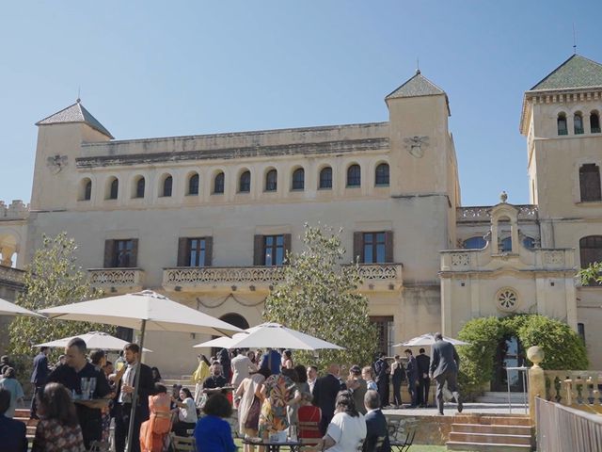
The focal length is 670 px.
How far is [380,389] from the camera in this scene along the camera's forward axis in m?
20.2

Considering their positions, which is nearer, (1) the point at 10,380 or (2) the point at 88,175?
(1) the point at 10,380

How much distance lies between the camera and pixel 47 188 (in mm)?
33406

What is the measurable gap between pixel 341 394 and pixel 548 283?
61.9 ft

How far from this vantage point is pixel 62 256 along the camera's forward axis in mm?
29969

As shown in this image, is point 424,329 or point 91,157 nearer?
point 424,329

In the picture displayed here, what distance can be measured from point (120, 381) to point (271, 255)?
64.3 ft

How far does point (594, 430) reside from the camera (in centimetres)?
548

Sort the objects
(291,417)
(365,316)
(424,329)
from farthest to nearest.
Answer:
1. (424,329)
2. (365,316)
3. (291,417)

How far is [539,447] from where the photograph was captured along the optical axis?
1336 centimetres

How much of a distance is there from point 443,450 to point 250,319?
15.8 m

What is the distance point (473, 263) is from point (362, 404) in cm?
1450

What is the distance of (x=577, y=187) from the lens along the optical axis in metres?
32.4

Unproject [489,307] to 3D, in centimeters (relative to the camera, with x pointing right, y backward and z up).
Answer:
(716, -2547, -309)

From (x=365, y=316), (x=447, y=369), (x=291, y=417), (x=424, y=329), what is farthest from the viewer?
(x=424, y=329)

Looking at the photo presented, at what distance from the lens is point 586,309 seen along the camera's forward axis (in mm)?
30156

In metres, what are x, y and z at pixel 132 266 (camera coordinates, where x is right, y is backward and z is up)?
(-7.92, -31.47, -1.87)

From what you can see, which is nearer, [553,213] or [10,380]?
[10,380]

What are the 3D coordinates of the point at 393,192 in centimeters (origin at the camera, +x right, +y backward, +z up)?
(402, -2916, 145)

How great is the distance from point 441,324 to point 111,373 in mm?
15968

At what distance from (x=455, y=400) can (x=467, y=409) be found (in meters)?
4.09

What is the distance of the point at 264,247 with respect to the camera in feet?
99.7

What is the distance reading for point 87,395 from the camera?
25.6 ft
